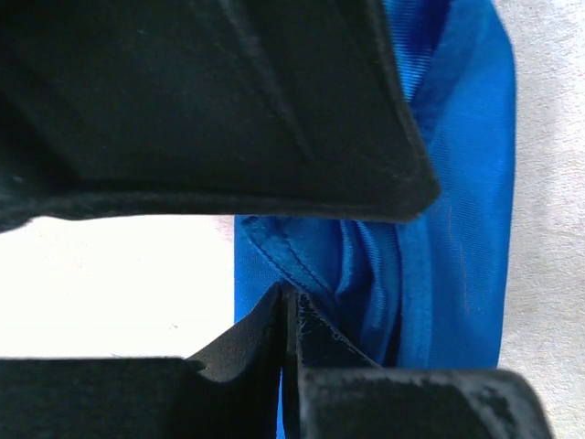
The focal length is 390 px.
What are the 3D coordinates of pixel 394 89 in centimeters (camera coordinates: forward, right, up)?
(7.7, 2.0, 2.6)

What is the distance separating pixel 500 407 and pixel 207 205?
0.049 meters

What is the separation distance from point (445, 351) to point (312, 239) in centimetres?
6.0

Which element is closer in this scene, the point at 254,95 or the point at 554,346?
the point at 254,95

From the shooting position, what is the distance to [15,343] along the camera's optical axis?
23.3cm

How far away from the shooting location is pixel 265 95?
64mm

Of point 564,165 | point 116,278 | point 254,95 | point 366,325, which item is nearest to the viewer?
point 254,95

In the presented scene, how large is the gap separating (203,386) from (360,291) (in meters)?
0.100

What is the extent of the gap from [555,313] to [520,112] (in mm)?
65

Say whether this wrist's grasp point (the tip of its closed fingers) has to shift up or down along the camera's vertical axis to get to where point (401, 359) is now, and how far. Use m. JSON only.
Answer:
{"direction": "down", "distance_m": 0.023}

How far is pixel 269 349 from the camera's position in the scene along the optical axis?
3.45 inches

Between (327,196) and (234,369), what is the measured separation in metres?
0.037

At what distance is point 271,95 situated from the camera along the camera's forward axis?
0.065 m

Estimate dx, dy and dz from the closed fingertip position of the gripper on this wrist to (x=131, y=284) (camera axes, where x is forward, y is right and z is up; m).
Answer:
(0.039, -0.075, -0.004)

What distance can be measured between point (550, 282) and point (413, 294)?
0.043 meters

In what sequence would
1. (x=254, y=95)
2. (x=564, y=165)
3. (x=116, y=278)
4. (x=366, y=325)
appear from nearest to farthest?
(x=254, y=95), (x=564, y=165), (x=366, y=325), (x=116, y=278)

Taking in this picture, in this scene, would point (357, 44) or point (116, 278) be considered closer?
point (357, 44)

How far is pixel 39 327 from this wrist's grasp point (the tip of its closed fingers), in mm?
161

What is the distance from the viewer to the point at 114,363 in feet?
0.116

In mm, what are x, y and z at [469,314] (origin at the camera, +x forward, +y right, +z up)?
(126, 58, -31)

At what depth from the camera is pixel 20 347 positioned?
232 millimetres

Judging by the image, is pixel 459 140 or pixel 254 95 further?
pixel 459 140

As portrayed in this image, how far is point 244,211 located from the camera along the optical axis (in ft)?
0.227

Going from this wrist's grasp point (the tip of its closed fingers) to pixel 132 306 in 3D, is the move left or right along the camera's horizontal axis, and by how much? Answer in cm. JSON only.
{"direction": "left", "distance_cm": 7.6}

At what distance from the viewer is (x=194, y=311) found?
177mm

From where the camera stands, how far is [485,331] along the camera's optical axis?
0.125 meters

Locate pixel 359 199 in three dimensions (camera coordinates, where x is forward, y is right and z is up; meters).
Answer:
(0.083, 0.014, 0.004)
